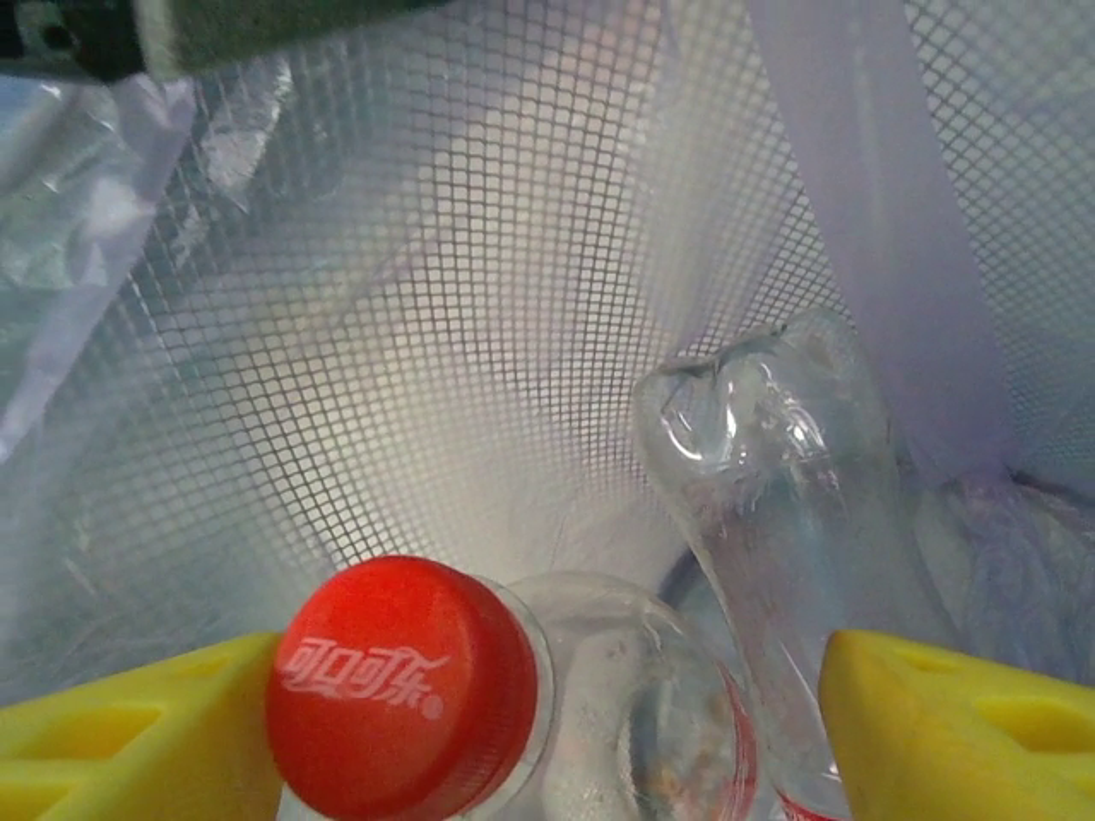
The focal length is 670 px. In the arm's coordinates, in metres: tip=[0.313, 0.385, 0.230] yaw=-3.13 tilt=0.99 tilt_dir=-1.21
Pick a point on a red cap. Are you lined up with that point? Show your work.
Red cap: at (401, 691)
Where the gripper would land, going straight down: (560, 666)
Error right in the image ≈ -0.008 m
Error up in the image ≈ -0.005 m
Image right, in the arm's axes = (cos(yaw), sin(yaw)) = (cos(-3.13), sin(-3.13)) = (-1.000, -0.012)
Image up, in the arm's axes = (-sin(yaw), cos(yaw)) = (0.012, -1.000)
Move = error right · image right + error up · image up = -0.008 · (-1.000, -0.012) + (-0.005) · (0.012, -1.000) = (0.008, 0.005) m
Target = tip + move = (0.313, 0.385) + (0.008, 0.005) = (0.321, 0.390) m
Distance to move = √(0.008² + 0.005²) = 0.009 m
Lined up (within 0.02 m)? 0.009 < 0.02, so yes
